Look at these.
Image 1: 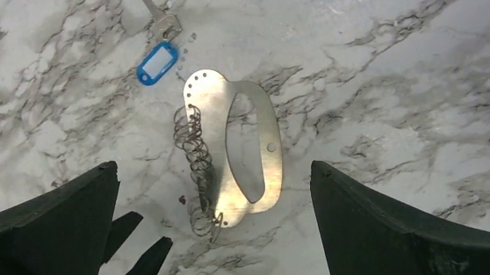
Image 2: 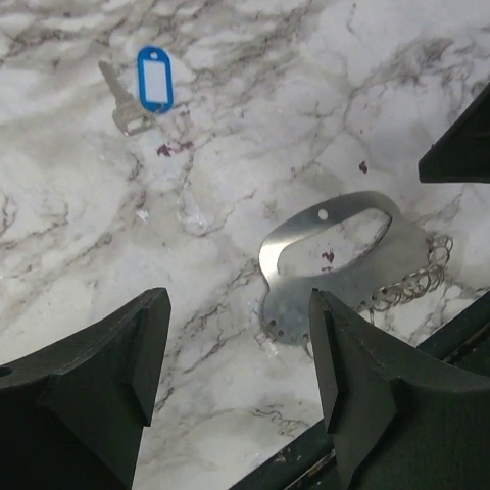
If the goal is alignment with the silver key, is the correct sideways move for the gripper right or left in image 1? left
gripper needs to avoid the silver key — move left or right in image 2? right
